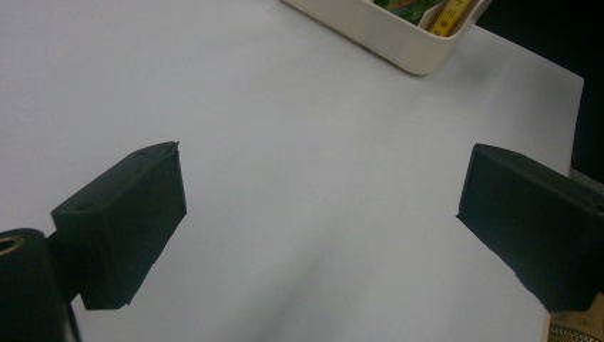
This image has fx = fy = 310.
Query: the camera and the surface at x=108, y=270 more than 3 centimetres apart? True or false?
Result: true
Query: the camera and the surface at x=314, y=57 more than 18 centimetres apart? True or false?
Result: true
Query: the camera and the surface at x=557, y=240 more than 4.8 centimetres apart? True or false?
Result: true
